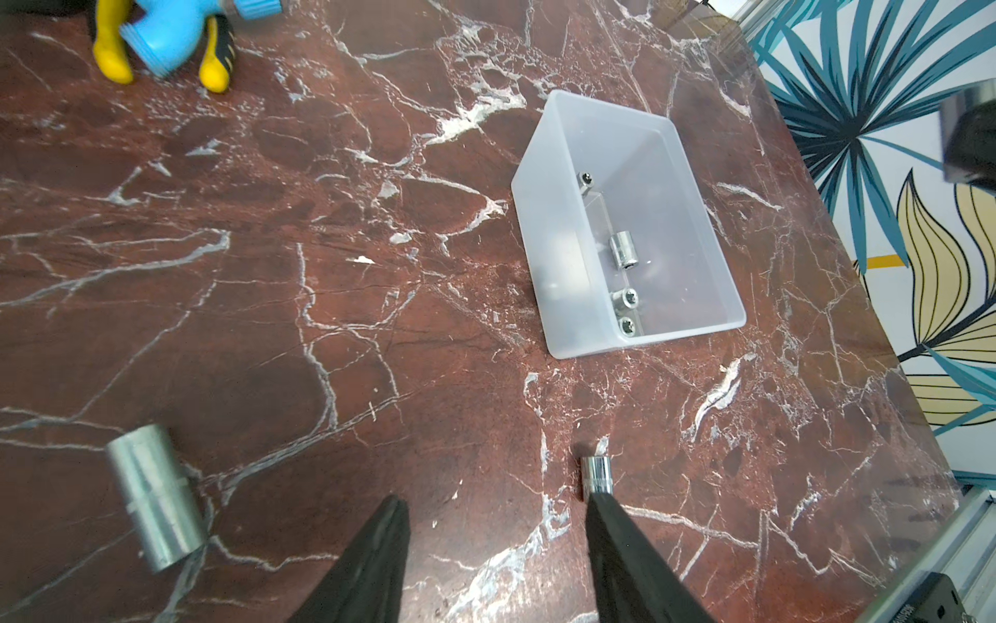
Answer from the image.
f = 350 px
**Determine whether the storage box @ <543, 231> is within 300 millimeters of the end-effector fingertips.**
Yes

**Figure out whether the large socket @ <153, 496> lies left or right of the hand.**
left

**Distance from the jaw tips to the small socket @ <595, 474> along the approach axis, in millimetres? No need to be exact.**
80

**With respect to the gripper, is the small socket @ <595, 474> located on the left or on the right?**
right

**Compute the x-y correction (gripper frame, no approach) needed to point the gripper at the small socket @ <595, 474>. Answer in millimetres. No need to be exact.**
right 59; down 86

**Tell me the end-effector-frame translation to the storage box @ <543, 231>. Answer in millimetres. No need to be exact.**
right 30; up 29; forward 158

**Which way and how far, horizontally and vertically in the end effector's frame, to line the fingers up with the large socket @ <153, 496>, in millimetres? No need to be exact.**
left 126; down 26

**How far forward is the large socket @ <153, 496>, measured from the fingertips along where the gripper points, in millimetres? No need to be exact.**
23

